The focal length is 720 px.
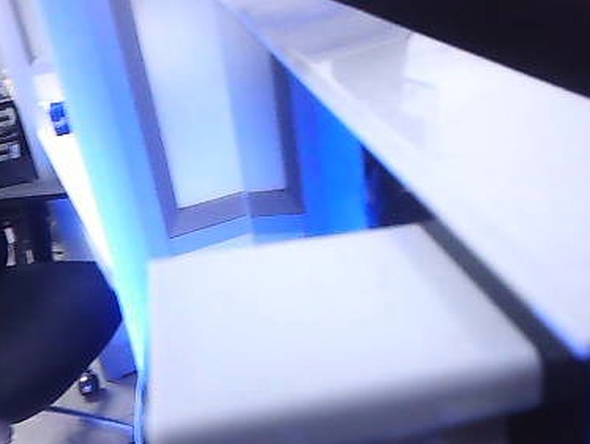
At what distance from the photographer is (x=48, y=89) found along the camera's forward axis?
170.2cm

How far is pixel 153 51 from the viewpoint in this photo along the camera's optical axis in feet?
1.798

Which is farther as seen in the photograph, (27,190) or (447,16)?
(27,190)

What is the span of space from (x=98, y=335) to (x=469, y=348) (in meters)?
1.323

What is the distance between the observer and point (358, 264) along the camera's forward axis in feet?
0.275

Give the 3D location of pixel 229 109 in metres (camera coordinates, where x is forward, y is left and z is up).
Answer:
(0.590, 0.054, 0.092)

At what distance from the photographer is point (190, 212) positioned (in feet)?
1.935

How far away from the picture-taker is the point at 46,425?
1.661m

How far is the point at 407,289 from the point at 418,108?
0.154 ft

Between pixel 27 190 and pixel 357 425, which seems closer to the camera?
pixel 357 425

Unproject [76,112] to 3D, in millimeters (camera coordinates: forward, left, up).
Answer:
(531, 163, 81)

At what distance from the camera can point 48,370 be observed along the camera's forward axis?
1193mm

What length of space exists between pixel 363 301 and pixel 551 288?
0.020 meters

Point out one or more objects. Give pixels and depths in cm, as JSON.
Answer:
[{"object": "table", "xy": [373, 332], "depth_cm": 7.1}]

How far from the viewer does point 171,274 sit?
8.7cm

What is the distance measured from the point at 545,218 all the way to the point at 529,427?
0.069ft

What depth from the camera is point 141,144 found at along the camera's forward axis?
54.5cm

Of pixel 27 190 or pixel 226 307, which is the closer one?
pixel 226 307
